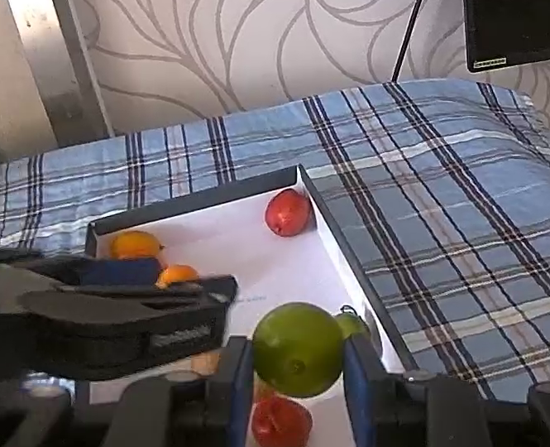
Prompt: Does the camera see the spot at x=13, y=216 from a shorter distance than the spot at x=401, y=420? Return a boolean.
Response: False

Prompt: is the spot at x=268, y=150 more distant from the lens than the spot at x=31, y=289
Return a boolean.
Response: True

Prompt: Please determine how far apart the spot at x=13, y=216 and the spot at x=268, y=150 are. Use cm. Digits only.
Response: 26.0

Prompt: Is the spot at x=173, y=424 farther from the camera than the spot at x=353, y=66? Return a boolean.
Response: False

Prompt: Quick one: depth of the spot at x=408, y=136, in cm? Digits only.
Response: 55.4

